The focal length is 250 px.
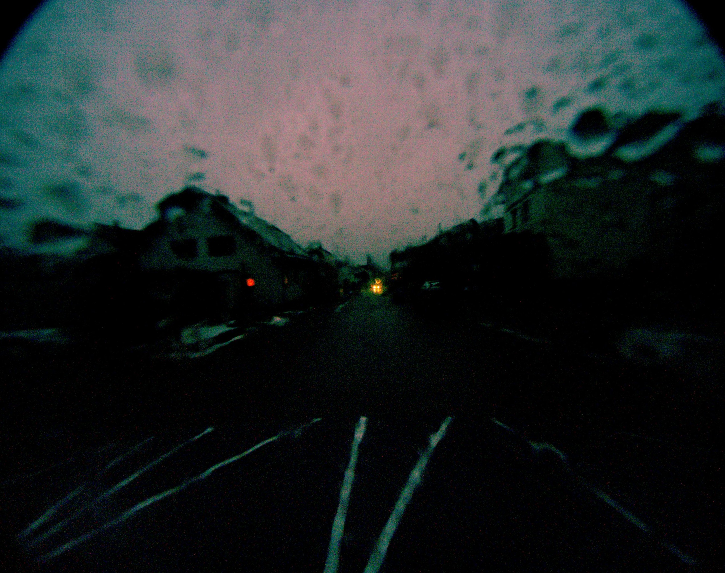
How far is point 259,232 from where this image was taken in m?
19.4

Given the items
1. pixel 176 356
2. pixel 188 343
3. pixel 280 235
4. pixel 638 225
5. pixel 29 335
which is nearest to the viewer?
pixel 176 356

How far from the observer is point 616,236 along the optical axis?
11125 millimetres

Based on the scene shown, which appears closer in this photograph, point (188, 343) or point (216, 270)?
point (188, 343)

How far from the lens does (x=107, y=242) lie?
31.5m

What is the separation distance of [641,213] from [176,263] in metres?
26.4

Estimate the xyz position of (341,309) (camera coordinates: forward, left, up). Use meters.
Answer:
(19.20, 1.65, -1.50)

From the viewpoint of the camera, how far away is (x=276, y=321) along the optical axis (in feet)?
39.0

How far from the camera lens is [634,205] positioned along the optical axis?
11064 millimetres

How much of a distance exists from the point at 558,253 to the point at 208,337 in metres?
14.4

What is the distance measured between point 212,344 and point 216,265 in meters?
13.6

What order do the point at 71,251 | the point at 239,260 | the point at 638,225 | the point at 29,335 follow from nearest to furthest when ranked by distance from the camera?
the point at 29,335 → the point at 638,225 → the point at 239,260 → the point at 71,251

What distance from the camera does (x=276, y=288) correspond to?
18244 millimetres

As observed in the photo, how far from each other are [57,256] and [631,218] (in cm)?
5324

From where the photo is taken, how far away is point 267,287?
1825cm

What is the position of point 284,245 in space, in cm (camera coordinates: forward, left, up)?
(2168, 679, 371)

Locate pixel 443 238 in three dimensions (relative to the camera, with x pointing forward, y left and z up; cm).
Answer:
(4886, -1529, 978)

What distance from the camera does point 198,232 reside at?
18.0 meters

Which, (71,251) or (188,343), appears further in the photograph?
(71,251)

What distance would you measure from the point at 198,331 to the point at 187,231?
14.7m

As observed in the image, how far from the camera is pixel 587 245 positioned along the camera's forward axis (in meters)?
11.4

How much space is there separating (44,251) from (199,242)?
29485 mm
